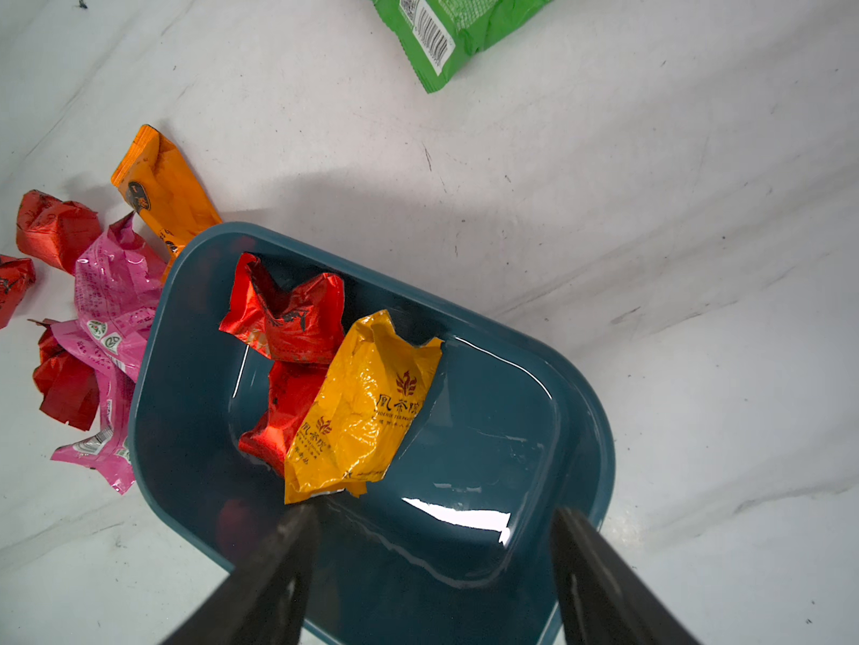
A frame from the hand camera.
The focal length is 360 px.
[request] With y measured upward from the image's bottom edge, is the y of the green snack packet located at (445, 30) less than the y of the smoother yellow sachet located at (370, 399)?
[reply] no
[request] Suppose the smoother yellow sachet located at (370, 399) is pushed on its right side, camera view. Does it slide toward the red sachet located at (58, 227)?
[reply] yes
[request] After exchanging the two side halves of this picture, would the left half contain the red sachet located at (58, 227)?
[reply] no
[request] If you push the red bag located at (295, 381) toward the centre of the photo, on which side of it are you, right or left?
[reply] left
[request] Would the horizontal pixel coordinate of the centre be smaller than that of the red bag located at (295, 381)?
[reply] no
